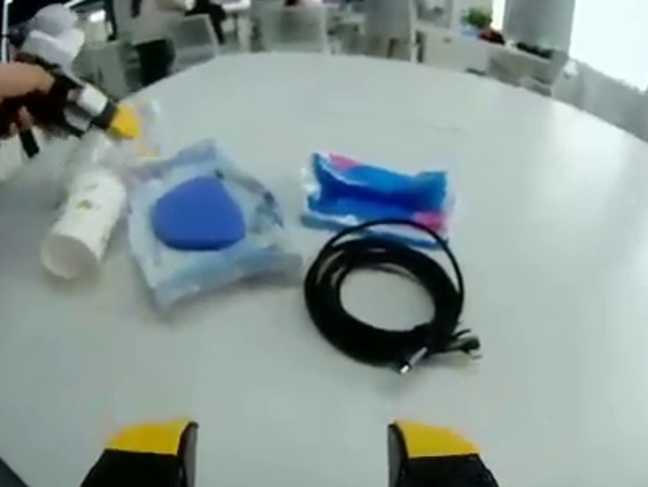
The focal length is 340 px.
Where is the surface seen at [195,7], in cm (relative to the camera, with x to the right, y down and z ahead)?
(-100.8, -203.4, 222.9)

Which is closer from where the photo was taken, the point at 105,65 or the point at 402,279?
the point at 402,279

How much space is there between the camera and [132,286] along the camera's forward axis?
228mm

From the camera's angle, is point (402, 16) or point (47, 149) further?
point (402, 16)

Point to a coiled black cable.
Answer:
(384, 292)

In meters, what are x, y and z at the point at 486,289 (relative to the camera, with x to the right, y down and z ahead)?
(0.125, 0.033, 0.239)

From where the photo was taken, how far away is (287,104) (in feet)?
1.780

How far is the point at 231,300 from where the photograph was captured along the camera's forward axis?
0.223m

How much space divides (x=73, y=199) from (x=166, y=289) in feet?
0.388

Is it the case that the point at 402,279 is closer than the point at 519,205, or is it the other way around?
the point at 402,279

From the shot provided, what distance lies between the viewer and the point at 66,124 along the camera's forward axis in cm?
26.7

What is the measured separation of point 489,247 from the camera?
27.7 centimetres

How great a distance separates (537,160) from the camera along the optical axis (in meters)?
0.437

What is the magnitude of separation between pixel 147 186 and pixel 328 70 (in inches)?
24.24

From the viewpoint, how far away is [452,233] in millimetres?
290

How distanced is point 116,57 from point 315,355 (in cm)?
420.1

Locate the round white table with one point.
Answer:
(592, 231)

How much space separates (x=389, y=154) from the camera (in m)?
0.402

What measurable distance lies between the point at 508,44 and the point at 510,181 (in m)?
3.328
